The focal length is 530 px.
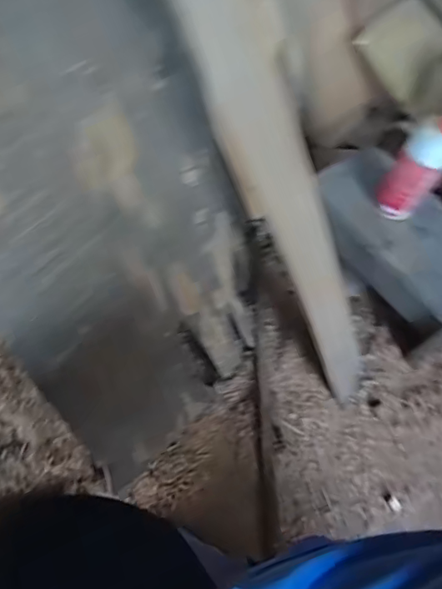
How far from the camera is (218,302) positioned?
0.834 meters

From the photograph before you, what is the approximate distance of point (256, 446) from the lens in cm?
89.1

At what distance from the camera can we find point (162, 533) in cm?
52.9

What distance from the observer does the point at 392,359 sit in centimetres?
99.5

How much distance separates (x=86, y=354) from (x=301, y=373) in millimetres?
447

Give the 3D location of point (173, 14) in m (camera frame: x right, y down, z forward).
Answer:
(-0.040, -0.237, 0.432)

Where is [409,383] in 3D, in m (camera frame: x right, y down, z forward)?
(0.337, 0.158, 0.983)

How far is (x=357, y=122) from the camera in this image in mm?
1258

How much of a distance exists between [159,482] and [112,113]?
577 millimetres

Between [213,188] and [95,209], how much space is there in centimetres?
20.4

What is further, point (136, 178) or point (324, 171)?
point (324, 171)

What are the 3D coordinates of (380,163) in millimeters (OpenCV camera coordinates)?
(287, -239, 962)

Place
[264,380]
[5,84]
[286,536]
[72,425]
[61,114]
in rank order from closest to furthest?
1. [5,84]
2. [61,114]
3. [72,425]
4. [286,536]
5. [264,380]

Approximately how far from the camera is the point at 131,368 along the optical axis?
2.388 ft

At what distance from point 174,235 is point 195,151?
0.362 ft

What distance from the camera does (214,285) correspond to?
811 millimetres

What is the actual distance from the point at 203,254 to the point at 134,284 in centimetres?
13.3

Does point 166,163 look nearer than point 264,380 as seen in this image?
Yes

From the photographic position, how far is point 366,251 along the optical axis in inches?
37.12

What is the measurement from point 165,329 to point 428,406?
51.2 cm

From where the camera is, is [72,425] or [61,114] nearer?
[61,114]

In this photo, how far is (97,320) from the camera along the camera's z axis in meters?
0.638

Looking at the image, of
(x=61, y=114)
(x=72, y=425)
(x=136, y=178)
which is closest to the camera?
(x=61, y=114)
